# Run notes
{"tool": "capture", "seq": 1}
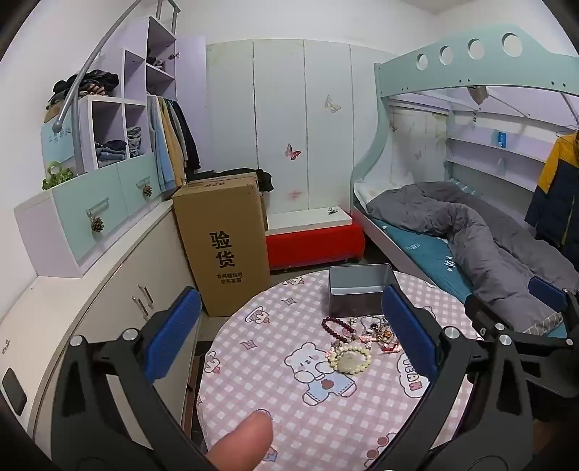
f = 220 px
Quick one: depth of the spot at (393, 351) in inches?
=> Maybe 12.9 inches.
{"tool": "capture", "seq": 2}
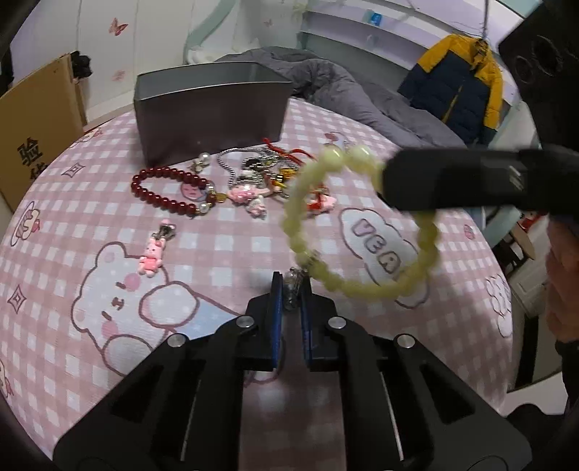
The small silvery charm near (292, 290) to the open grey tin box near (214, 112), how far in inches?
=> Approximately 6.0 inches.
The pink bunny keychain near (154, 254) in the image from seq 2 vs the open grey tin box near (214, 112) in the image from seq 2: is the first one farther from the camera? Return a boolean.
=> false
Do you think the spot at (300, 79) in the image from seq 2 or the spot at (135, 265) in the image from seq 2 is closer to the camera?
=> Should be the spot at (135, 265) in the image from seq 2.
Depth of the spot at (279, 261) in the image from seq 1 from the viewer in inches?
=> About 64.8 inches from the camera.
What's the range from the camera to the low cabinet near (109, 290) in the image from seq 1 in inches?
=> The camera is 19.0 inches from the low cabinet near (109, 290) in the image from seq 1.
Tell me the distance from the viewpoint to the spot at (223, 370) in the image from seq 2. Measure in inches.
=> About 2.1 inches.
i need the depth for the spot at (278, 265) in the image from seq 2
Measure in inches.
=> I'd estimate 5.5 inches.
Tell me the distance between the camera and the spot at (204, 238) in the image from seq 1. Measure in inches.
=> I'd estimate 44.0 inches.
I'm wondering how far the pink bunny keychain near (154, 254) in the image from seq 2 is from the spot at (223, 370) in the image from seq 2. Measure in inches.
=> roughly 3.7 inches
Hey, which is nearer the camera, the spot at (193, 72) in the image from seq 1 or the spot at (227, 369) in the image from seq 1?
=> The spot at (227, 369) in the image from seq 1, by the look of it.
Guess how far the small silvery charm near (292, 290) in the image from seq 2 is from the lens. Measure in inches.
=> Maybe 4.6 inches.
